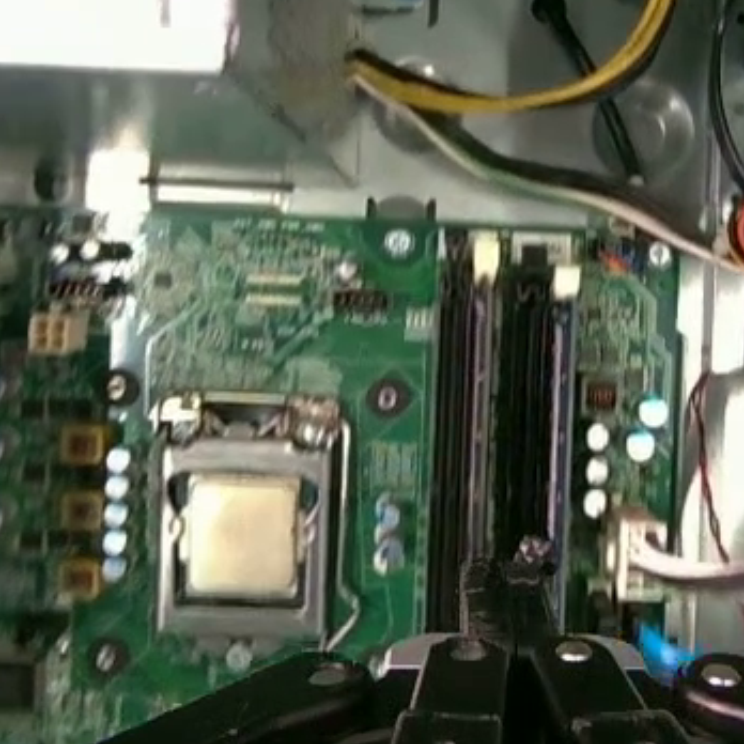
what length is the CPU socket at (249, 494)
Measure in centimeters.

About 6.5 cm.

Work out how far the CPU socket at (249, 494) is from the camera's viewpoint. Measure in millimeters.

About 229 mm.

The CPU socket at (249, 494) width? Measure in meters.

About 0.046 m.

